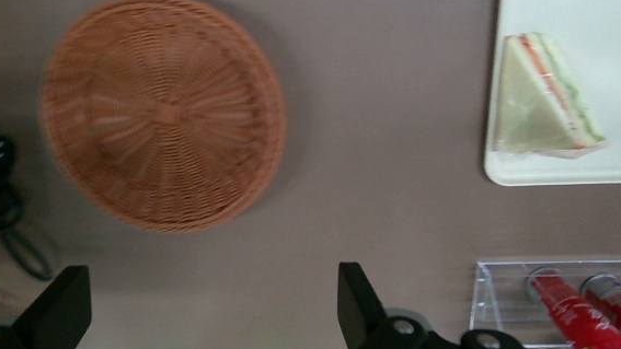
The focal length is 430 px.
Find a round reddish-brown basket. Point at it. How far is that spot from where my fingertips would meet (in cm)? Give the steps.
Where the fingertips would meet: at (242, 260), depth: about 16.3 cm
Round reddish-brown basket: at (163, 112), depth: about 54.1 cm
Forward = object depth - fingertip depth = 54.1 - 16.3 = 37.8 cm
Right of the fingertips: about -12.8 cm
Down from the fingertips: about -6.9 cm
Straight-line distance = sqrt(forward^2 + right^2 + down^2) = sqrt(37.8^2 + (-12.8)^2 + (-6.9)^2) = 40.5 cm
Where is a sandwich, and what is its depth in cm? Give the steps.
Pixel: (545, 99)
Edge pixels: (546, 154), (559, 51)
Apparent size = sqrt((559 - 546)^2 + (154 - 51)^2) = 104 px
Real size: about 12.9 cm
Distance = focal length * real size / apparent size = 430 * 12.9 / 104 = 53.3 cm
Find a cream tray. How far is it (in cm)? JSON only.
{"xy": [577, 0], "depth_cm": 48.5}
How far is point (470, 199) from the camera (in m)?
0.57
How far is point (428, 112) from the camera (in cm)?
53.7
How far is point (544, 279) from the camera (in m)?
0.58
